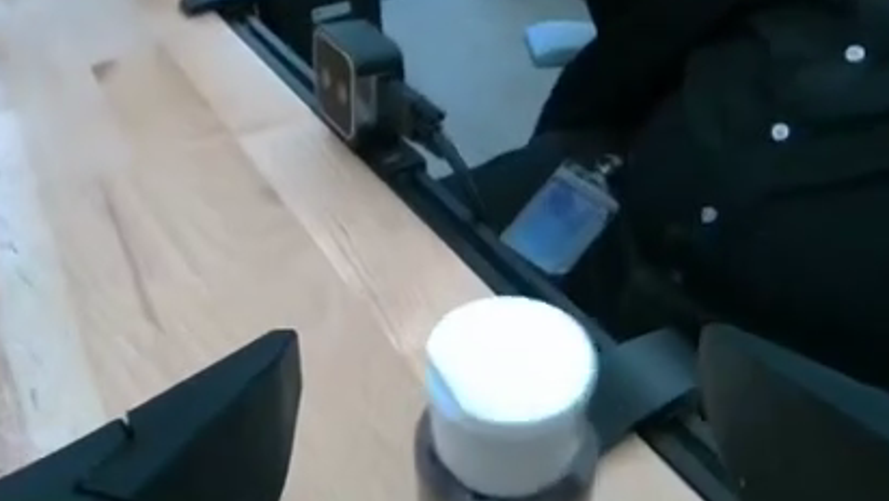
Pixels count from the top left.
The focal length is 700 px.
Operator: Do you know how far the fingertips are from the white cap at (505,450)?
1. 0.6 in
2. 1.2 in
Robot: 1.
